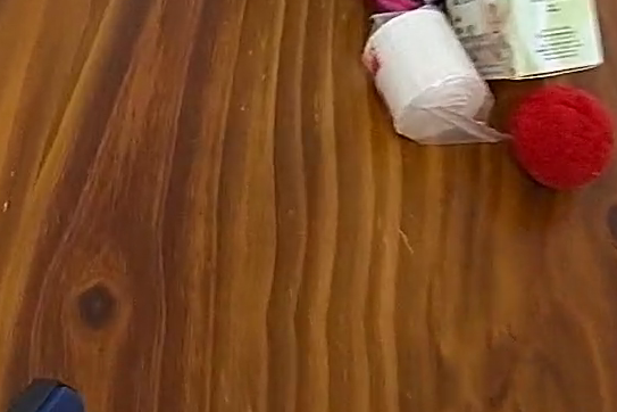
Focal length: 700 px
Operator: will need to grip the red pompom ball, how wide is it
In centimeters, please. Digits only.
Robot: 4.2
